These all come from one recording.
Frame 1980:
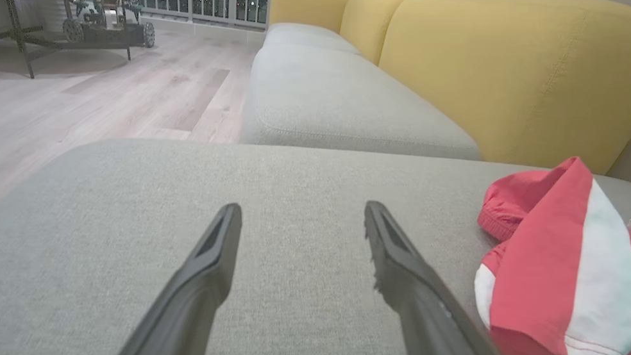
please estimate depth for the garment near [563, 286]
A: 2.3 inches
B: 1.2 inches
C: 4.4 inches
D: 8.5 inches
D
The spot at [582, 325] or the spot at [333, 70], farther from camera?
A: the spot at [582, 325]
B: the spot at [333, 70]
B
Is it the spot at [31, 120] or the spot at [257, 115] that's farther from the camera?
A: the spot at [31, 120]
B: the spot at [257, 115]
A
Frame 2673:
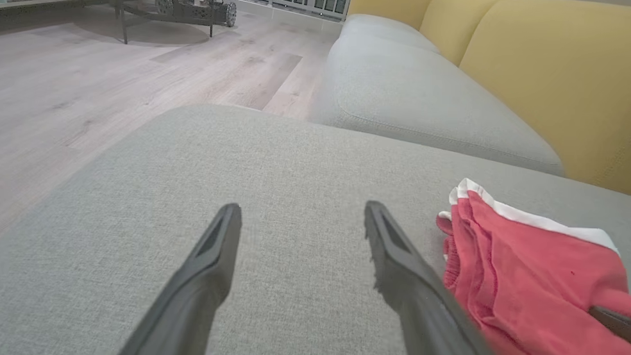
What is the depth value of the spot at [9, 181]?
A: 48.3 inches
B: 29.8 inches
B
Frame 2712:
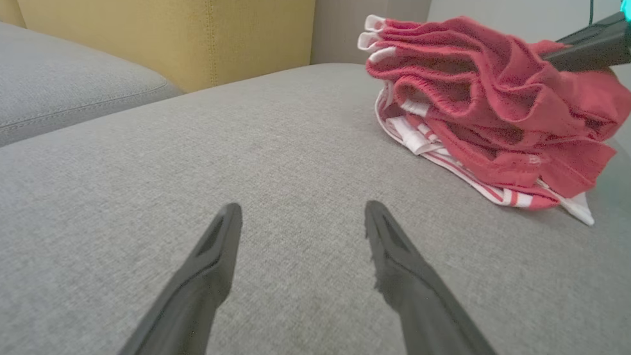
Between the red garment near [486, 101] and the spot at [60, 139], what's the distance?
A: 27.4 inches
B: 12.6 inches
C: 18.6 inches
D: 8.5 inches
B
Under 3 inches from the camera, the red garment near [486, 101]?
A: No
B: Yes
A
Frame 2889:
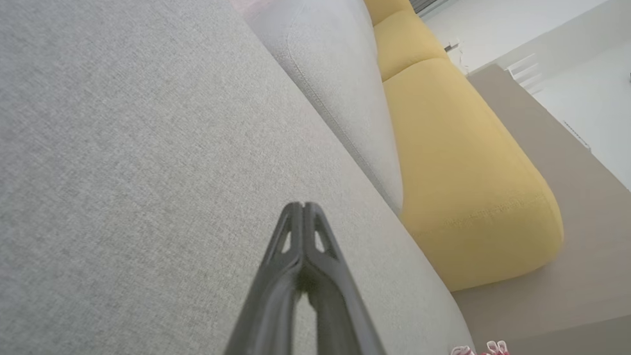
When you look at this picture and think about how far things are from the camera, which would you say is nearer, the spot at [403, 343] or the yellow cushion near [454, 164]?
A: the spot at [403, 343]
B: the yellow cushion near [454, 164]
A
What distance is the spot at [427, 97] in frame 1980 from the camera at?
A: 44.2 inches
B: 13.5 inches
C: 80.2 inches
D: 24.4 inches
A
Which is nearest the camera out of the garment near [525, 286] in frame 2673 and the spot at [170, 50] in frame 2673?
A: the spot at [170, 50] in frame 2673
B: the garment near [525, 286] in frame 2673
B
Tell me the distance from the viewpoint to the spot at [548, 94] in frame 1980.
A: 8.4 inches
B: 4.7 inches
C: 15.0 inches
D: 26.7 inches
D
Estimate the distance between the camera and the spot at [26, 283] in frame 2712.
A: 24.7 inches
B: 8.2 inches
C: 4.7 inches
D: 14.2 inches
C
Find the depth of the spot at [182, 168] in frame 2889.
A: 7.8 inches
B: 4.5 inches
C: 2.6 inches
A
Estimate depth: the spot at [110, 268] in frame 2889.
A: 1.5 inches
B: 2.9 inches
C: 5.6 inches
C
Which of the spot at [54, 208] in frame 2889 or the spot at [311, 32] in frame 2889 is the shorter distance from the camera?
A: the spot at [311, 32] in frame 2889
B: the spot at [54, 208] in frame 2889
B
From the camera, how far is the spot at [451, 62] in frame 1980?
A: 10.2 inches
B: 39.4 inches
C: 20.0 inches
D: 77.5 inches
B
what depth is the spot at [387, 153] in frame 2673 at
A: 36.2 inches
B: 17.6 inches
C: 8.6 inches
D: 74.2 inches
B
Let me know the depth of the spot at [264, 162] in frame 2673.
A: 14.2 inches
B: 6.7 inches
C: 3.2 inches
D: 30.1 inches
A
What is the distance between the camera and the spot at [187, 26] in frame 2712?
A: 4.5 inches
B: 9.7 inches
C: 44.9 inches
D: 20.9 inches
D
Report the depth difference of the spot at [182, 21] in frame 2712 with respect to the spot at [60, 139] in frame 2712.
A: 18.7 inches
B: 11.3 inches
B
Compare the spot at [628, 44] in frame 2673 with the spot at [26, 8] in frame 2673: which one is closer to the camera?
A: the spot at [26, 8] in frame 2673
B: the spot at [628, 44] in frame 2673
B
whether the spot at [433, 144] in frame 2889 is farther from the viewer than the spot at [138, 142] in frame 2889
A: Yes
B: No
A
